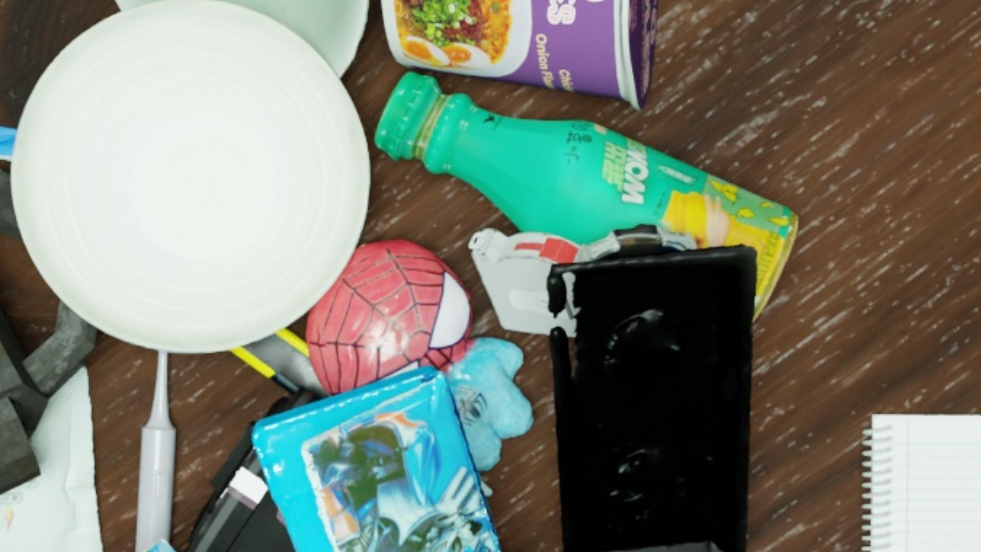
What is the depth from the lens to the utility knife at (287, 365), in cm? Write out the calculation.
Opposite edges: (232, 353), (523, 358)
Real size parallel to the image plane ≈ 15.5 cm
Apparent size = √((523 - 232)² + (358 - 353)²) = 291 px
Focal length ≈ 1330 px
Depth = focal length × real size / apparent size = 1330 × 15.5 / 291 = 70.8 cm
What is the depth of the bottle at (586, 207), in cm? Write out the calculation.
Opposite edges: (381, 113), (786, 257)
Real size parallel to the image plane ≈ 21.7 cm
Apparent size = √((786 - 381)² + (257 - 113)²) = 430 px
Depth = focal length × real size / apparent size = 1330 × 21.7 / 430 = 67.1 cm
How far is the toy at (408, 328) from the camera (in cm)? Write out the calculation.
Opposite edges: (331, 286), (525, 432)
Real size parallel to the image plane ≈ 12.5 cm
Apparent size = √((525 - 331)² + (432 - 286)²) = 243 px
Depth = focal length × real size / apparent size = 1330 × 12.5 / 243 = 68.4 cm
